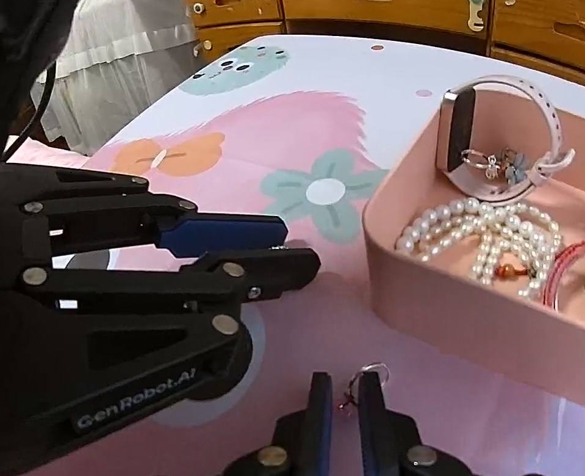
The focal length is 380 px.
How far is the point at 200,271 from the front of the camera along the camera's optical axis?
118 millimetres

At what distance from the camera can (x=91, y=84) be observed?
4.221 ft

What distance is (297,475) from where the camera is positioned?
71 millimetres

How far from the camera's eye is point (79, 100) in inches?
54.71

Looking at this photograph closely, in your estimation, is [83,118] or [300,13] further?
[83,118]

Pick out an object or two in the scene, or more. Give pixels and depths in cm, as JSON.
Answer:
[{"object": "red charm", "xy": [346, 406], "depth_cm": 12.2}, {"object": "pink tray", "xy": [526, 354], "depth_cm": 9.9}]

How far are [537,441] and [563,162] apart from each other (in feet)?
0.367

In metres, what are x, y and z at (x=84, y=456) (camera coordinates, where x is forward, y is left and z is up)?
(0.125, 0.096, -0.090)

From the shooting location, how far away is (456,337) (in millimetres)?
117

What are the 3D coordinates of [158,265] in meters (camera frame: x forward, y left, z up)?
(0.189, 0.071, -0.013)

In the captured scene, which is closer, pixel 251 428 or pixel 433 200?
pixel 251 428

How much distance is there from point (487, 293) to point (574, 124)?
0.413 ft

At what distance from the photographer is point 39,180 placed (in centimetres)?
12.1

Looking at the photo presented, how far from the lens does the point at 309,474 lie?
7.1 cm

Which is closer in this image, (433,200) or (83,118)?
(433,200)

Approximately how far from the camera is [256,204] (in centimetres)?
20.3

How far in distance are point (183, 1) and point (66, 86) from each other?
75.7cm

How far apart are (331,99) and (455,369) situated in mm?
216
